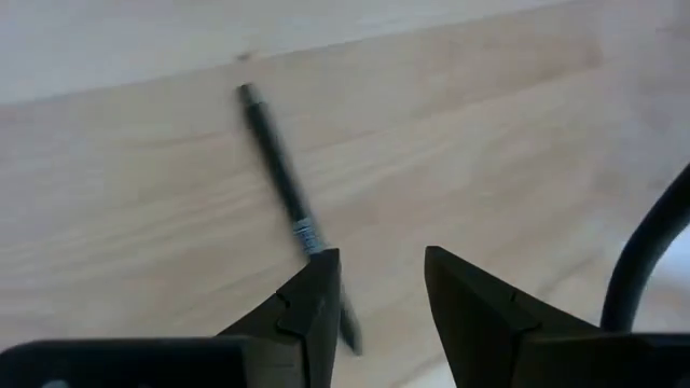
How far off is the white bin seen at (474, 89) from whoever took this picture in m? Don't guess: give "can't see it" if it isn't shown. can't see it
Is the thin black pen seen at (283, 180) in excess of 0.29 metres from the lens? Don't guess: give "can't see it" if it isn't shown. no
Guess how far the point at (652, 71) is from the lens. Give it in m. 0.299 metres
